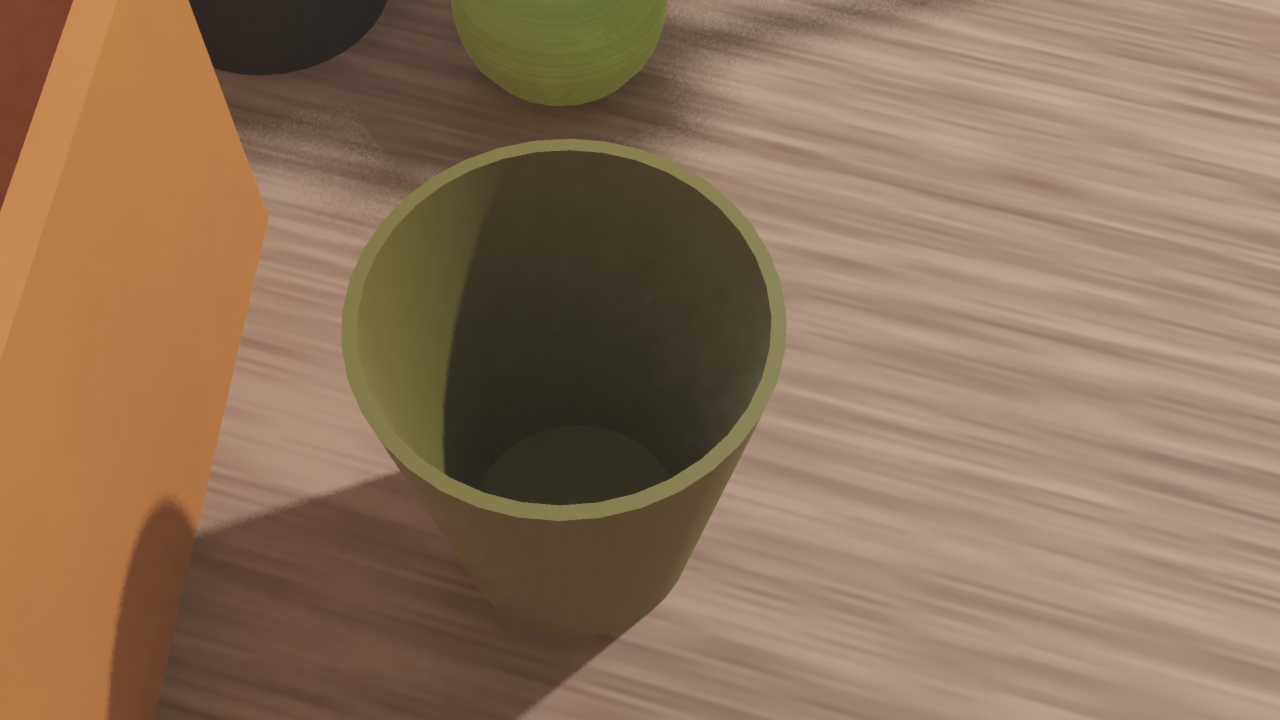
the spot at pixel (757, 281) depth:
0.278 m
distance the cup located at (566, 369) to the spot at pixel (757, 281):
0.086 m
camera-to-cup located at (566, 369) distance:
0.350 m
